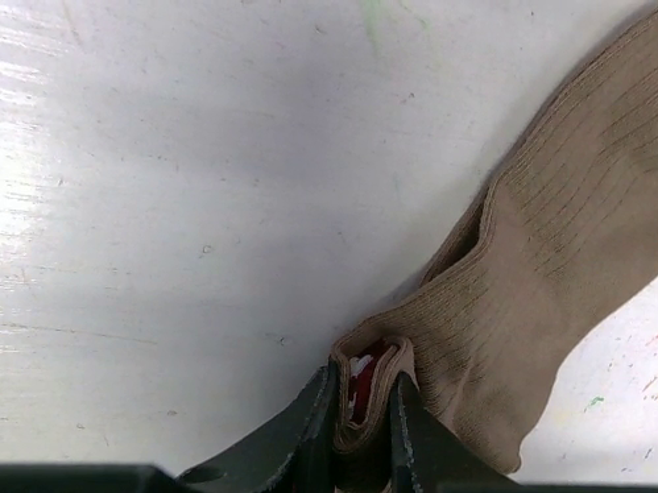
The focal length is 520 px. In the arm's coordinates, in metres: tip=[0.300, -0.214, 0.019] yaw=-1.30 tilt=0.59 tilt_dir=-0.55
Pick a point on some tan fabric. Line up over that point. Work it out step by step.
Tan fabric: at (644, 150)
Where the gripper would land: (367, 381)
Gap right in the image ≈ 0.098 m
Gap up in the image ≈ 0.057 m
Image right, in the arm's axes = (cos(yaw), sin(yaw)) = (cos(-1.30), sin(-1.30)) = (0.267, -0.964)
Image up, in the arm's axes = (-sin(yaw), cos(yaw)) = (0.964, 0.267)
Move = gap right × image right + gap up × image up = 0.098 × (0.267, -0.964) + 0.057 × (0.964, 0.267) = (0.081, -0.079) m
Target = tip + move = (0.300, -0.214) + (0.081, -0.079) = (0.381, -0.293) m
Distance to move = √(0.081² + (-0.079)²) = 0.113 m
Lined up before the move (within 0.02 m)? 0.113 ≥ 0.02, so no
